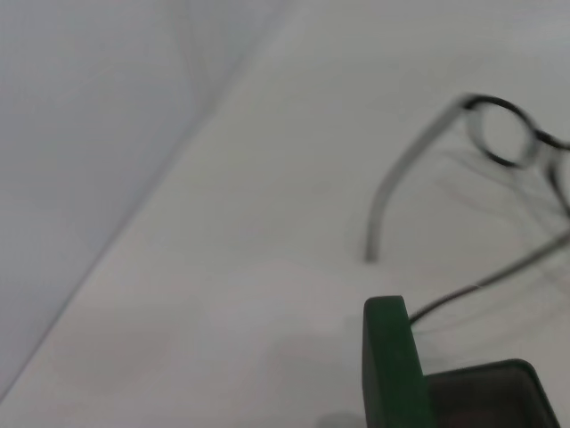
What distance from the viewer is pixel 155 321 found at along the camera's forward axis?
0.382 m

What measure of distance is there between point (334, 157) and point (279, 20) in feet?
0.893

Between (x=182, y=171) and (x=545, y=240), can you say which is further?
(x=182, y=171)

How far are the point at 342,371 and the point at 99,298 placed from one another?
0.637ft

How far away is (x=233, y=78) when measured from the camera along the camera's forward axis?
0.582m

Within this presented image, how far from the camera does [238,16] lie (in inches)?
22.93

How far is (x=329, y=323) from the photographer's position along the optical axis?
1.144ft

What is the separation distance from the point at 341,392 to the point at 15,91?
0.869ft

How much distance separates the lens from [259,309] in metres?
0.369

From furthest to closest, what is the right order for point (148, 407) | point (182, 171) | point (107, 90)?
1. point (182, 171)
2. point (107, 90)
3. point (148, 407)

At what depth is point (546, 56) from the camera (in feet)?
1.636

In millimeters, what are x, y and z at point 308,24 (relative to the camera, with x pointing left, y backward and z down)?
(-35, -639, -225)

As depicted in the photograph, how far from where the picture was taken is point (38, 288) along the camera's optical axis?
0.373 m

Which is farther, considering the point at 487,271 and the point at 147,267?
the point at 147,267

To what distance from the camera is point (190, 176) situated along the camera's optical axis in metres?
0.488

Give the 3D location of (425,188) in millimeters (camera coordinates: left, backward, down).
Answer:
(-111, -414, -21)

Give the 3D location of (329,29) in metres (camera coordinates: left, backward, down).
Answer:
(-0.057, -0.622, -0.213)

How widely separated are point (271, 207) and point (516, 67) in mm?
262

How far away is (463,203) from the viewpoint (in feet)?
1.294

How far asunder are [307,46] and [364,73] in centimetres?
9.2

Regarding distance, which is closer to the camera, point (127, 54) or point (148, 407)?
point (148, 407)

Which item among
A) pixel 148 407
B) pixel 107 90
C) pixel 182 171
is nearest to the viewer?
pixel 148 407

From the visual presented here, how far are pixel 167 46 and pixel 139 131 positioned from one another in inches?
3.22
